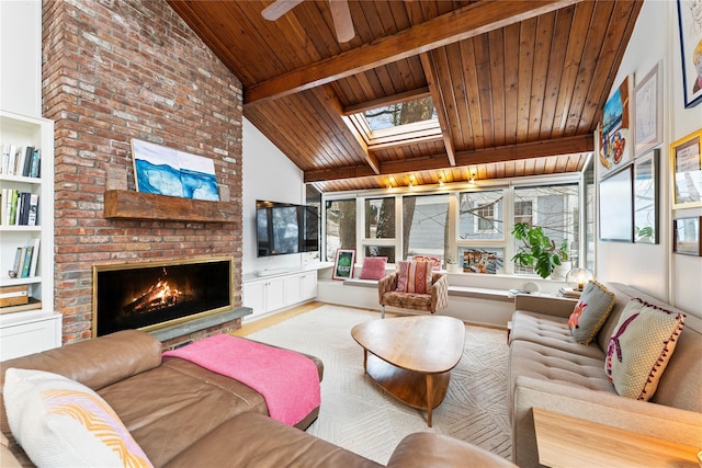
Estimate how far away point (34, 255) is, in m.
2.292
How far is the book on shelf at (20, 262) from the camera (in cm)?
226.2
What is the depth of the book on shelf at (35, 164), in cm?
231.4
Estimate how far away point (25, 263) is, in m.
2.271
